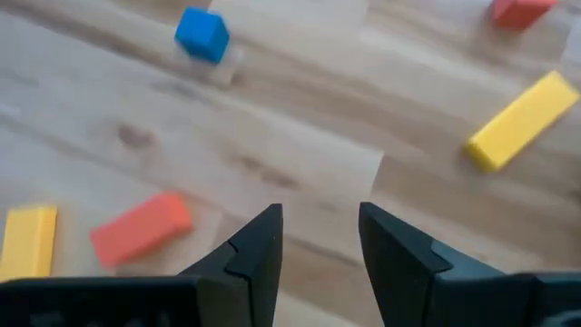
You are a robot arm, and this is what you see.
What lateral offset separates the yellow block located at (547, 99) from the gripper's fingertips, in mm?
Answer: Right: 186 millimetres.
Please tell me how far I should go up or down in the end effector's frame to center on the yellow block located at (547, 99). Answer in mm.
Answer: Up: 23 millimetres.
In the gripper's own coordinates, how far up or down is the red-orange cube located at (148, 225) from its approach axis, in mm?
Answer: Down: 59 millimetres.
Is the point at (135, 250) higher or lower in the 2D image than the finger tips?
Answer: Lower.
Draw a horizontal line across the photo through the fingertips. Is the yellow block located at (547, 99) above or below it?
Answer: Above.
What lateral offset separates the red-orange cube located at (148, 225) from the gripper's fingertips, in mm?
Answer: Left: 117 millimetres.
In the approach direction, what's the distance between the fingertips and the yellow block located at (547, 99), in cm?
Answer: Around 13.7 centimetres.
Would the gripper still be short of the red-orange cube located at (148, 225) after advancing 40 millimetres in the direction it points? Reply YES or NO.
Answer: YES.
